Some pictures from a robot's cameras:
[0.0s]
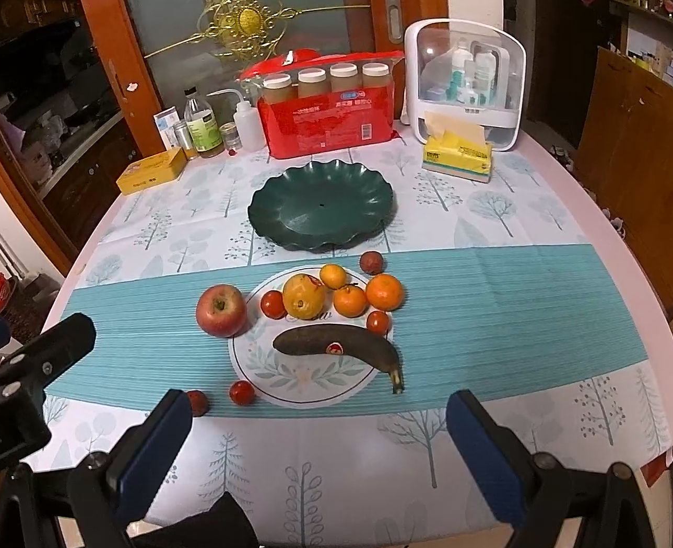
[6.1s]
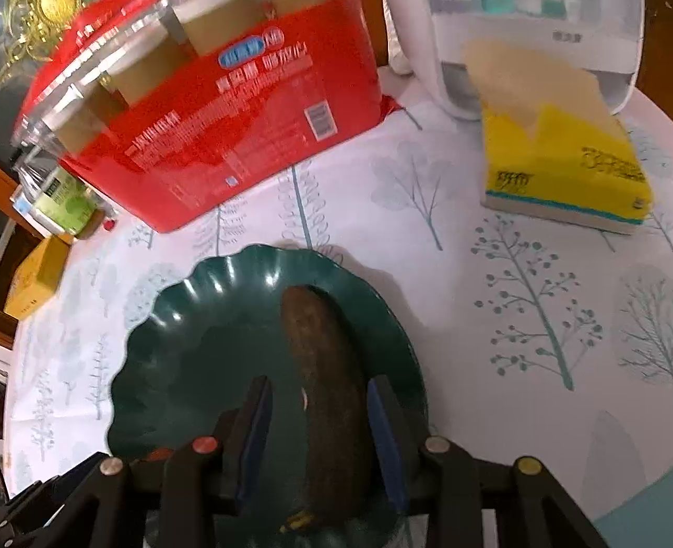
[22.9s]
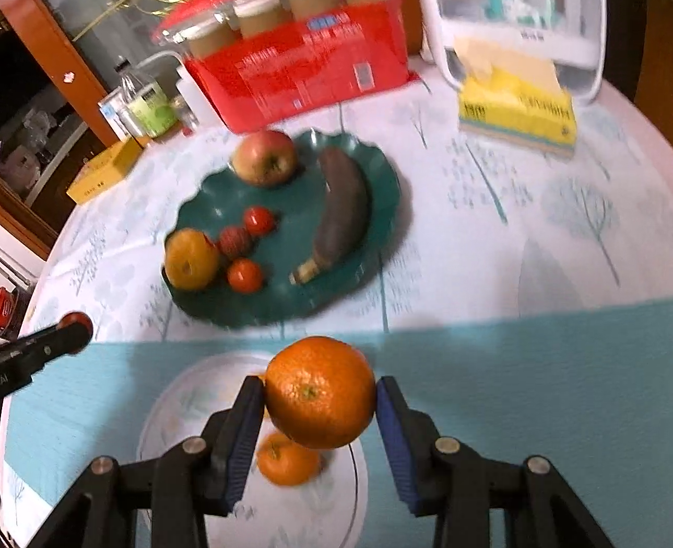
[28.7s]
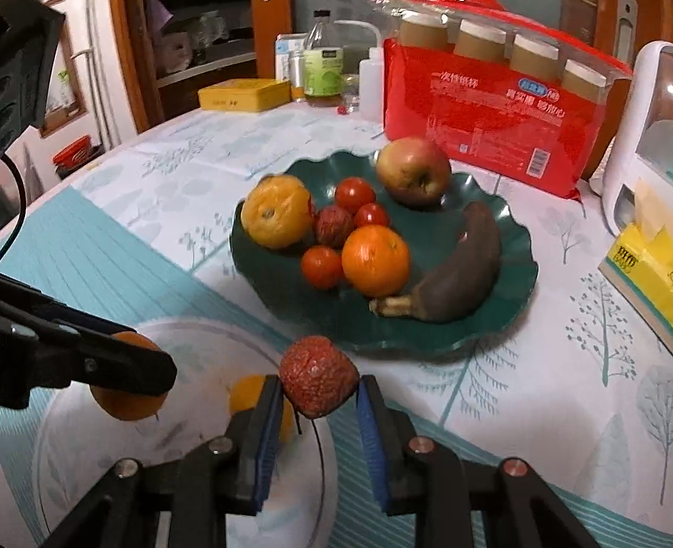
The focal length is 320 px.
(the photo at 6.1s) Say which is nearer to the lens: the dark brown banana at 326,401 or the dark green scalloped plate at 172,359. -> the dark brown banana
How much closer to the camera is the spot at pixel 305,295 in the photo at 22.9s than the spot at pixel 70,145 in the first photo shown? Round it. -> 0.93 meters
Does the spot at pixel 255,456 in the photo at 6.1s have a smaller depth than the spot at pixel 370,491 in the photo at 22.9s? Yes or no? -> yes
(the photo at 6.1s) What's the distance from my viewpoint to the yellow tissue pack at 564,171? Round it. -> about 0.16 meters
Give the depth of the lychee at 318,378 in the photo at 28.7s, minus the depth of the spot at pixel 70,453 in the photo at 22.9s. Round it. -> -0.12 meters
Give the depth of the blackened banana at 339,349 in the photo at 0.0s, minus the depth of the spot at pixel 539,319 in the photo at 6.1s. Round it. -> 0.17 meters
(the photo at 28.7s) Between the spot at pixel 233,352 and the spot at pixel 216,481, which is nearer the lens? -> the spot at pixel 216,481
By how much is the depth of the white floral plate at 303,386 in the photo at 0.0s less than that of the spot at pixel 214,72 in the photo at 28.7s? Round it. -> 0.94 meters
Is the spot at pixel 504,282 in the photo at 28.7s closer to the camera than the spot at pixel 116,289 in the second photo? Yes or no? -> yes
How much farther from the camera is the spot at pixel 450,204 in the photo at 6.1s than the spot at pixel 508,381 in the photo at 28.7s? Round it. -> 0.06 meters
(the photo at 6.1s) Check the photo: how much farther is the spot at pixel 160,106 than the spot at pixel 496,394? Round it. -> about 0.03 meters
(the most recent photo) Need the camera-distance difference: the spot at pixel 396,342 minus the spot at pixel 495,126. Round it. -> about -0.17 meters
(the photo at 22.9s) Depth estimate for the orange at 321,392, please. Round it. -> about 0.11 meters
